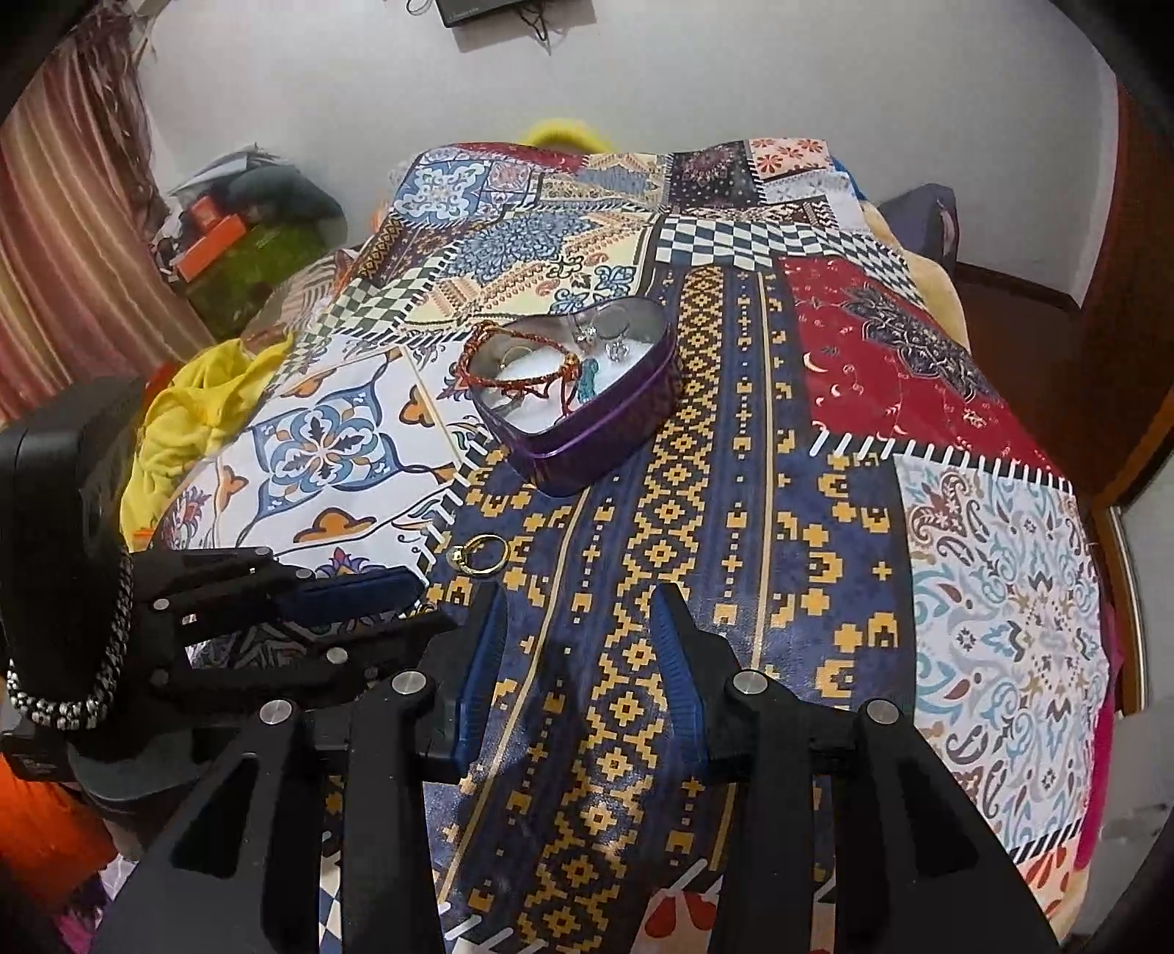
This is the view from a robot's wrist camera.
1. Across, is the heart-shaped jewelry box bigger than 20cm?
no
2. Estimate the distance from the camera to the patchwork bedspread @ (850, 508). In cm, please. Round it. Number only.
14
